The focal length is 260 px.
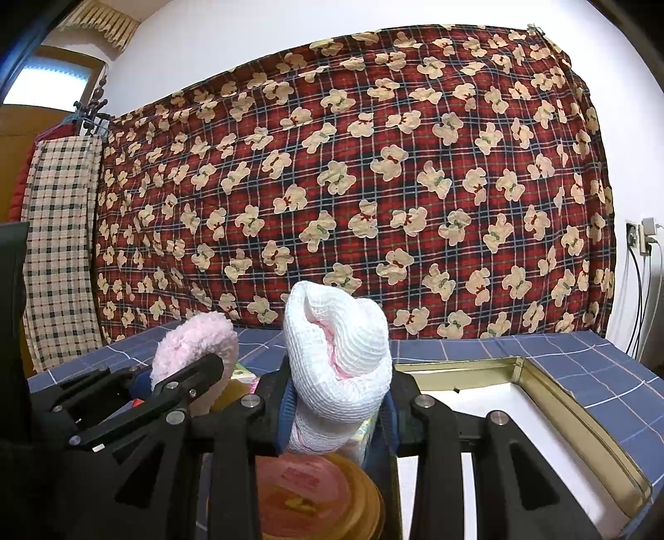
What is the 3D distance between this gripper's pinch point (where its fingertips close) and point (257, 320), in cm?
49.4

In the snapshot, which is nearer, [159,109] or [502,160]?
[502,160]

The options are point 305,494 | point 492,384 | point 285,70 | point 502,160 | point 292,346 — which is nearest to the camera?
point 292,346

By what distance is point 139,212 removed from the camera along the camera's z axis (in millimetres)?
593

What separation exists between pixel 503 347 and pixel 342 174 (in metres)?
0.473

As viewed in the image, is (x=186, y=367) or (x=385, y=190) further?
(x=385, y=190)

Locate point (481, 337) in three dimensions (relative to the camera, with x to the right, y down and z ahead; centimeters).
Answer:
(32.5, 11.5, 49.4)

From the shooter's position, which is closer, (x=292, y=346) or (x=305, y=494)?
(x=292, y=346)

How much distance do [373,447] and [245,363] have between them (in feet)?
0.911

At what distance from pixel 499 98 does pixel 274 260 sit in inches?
26.09

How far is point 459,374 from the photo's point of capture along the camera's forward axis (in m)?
0.291

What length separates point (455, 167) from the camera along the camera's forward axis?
0.439m

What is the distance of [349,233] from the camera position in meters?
0.498

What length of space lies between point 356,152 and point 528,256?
42.9 cm

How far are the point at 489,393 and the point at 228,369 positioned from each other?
1.016 feet

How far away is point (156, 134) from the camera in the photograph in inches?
22.44

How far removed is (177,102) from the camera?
0.536 meters

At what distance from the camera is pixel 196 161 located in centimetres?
55.0

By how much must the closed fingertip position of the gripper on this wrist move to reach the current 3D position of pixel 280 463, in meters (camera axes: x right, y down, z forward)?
(-0.039, 0.086, 0.013)

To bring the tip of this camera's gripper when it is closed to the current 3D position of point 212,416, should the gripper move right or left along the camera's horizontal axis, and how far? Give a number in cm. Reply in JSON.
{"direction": "left", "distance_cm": 4.4}

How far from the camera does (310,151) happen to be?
482 mm

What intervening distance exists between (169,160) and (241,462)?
0.806 meters

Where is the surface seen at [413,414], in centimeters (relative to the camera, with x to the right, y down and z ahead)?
(2.6, 4.3, 7.5)

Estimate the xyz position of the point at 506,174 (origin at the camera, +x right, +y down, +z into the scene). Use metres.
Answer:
(0.372, -0.242, 0.421)

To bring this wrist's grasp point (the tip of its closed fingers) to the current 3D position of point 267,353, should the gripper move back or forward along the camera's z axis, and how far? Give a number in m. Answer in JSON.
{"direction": "forward", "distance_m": 0.331}

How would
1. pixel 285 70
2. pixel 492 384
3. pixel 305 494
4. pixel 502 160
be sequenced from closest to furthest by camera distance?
pixel 305 494 < pixel 492 384 < pixel 502 160 < pixel 285 70

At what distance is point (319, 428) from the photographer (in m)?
0.099
